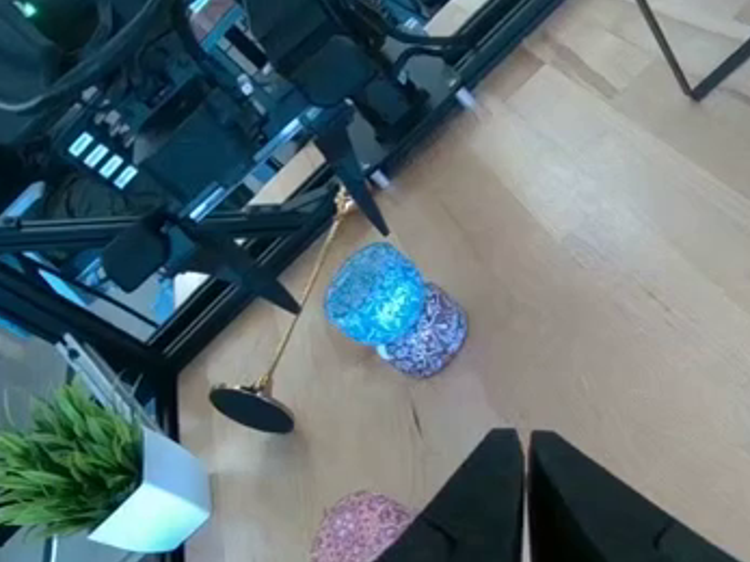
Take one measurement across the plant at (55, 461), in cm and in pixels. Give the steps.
True size ≈ 8.8 cm
Edge pixels: (30, 419), (94, 527)
Apparent size = √((94 - 30)² + (527 - 419)²) = 126 px
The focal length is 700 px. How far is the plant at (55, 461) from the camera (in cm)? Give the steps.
Distance from the camera = focal length · true size / apparent size = 700 · 8.8 / 126 = 48.9 cm
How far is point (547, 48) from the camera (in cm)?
60.1
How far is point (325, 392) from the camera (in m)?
0.54
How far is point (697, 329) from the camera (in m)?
0.37
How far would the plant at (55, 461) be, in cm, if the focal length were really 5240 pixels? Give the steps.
Distance from the camera = focal length · true size / apparent size = 5240 · 8.8 / 126 = 366.0 cm
